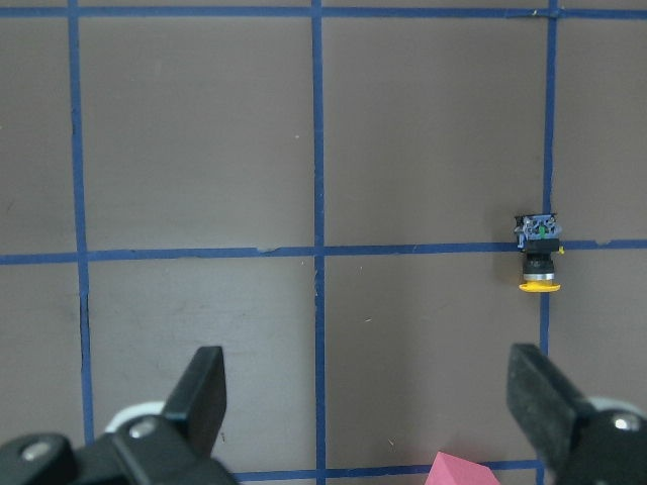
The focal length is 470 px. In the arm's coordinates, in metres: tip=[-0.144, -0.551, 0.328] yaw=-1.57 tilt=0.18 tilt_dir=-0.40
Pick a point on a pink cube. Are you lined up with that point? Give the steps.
Pink cube: pixel (450, 470)
Going straight down, the gripper lands at: (328, 266)
Gap right in the picture ≈ 0.117 m
Gap up in the picture ≈ -0.204 m
Picture right, in the arm's axes = (cos(yaw), sin(yaw)) = (cos(-1.57), sin(-1.57)) = (0.001, -1.000)
Picture up, in the arm's axes = (-sin(yaw), cos(yaw)) = (1.000, 0.001)
Move = gap right × picture right + gap up × picture up = 0.117 × (0.001, -1.000) + (-0.204) × (1.000, 0.001) = (-0.204, -0.117) m
Goal = tip + move = (-0.144, -0.551) + (-0.204, -0.117) = (-0.348, -0.668) m
Distance to move = √((-0.204)² + (-0.117)²) = 0.235 m
Lined up (within 0.02 m)? 0.235 ≥ 0.02, so no
